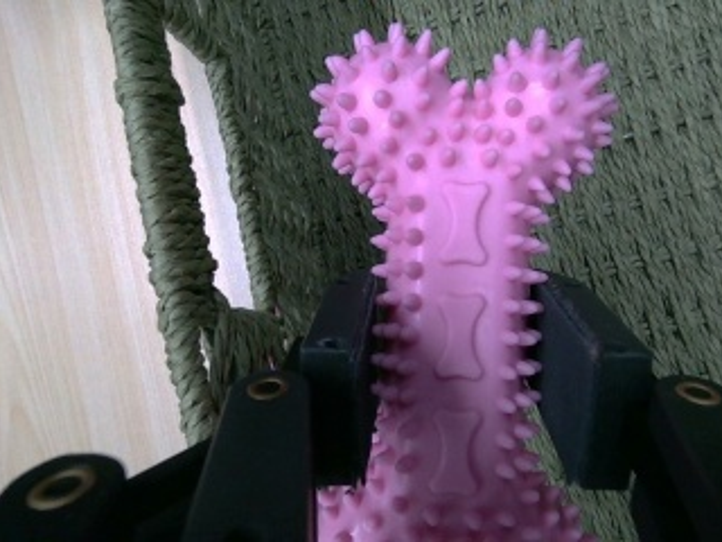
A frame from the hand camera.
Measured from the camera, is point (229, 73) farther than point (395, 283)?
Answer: Yes
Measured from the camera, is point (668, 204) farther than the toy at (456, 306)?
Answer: Yes
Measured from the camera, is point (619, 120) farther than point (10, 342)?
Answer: No
